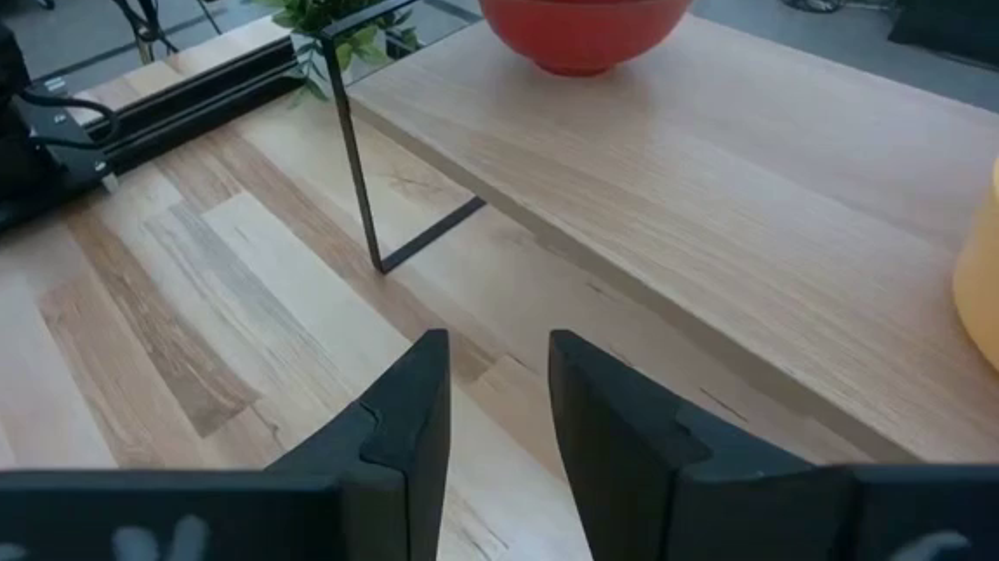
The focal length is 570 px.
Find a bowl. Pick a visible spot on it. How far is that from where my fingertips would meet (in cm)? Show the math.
Where the fingertips would meet: pixel (498, 347), depth ≈ 10.9 cm
Bowl: pixel (575, 37), depth ≈ 25.5 cm
Ahead = object depth - fingertip depth = 25.5 - 10.9 = 14.6 cm
Right of the fingertips ≈ 4.9 cm
Down from the fingertips ≈ -11.6 cm
Total distance = √(ahead² + right² + down²) = √(14.6² + 4.9² + (-11.6)²) = 19.3 cm
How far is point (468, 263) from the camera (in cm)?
41.0
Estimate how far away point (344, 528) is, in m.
0.037
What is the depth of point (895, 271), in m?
0.199
